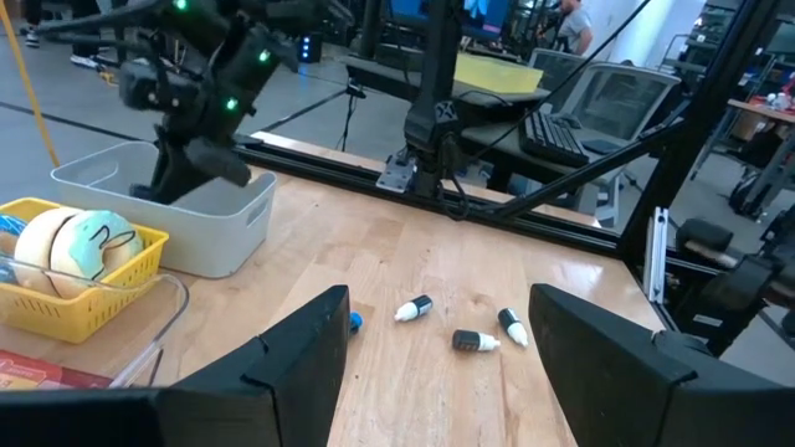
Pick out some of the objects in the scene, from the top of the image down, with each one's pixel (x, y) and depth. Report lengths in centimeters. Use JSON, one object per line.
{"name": "gray mesh office chair", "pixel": [614, 99], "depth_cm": 164.3}
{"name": "black keyboard", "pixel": [547, 139], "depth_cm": 89.1}
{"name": "bread plush toy", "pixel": [72, 247], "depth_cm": 31.4}
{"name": "small black white bottle", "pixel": [420, 306], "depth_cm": 44.6}
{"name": "small black white bottle", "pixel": [508, 319], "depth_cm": 45.4}
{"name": "yellow plastic basket", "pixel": [73, 320], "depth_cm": 31.1}
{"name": "small black white bottle", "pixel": [462, 339], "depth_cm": 41.1}
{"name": "red box", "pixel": [18, 371], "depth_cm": 25.7}

